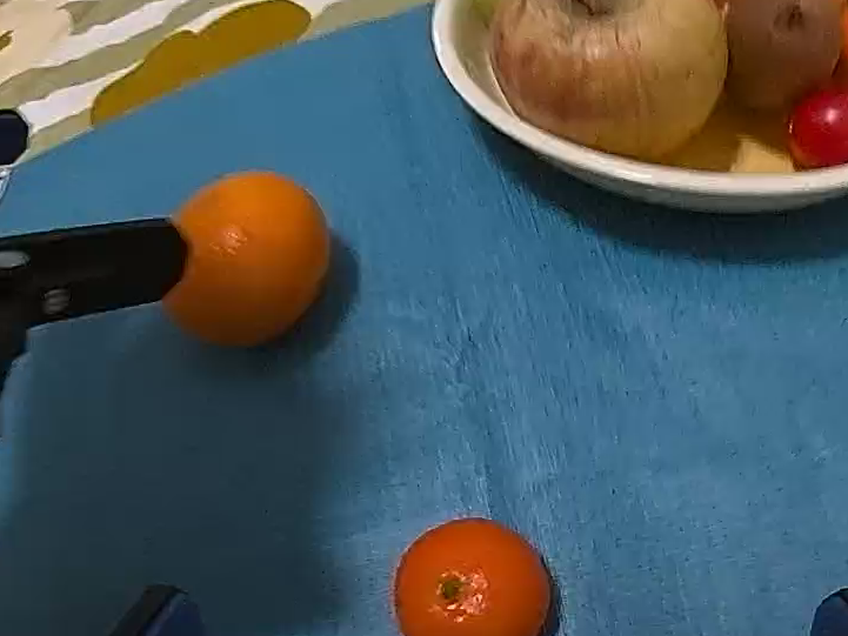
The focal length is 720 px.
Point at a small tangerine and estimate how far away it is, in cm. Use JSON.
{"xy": [473, 595], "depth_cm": 15.2}
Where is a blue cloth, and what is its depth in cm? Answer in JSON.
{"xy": [679, 413], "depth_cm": 19.5}
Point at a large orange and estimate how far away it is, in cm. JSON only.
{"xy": [249, 256], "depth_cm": 19.6}
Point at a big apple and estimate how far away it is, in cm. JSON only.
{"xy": [608, 54], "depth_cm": 17.9}
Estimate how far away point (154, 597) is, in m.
0.10
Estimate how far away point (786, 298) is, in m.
0.21
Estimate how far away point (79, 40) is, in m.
0.72
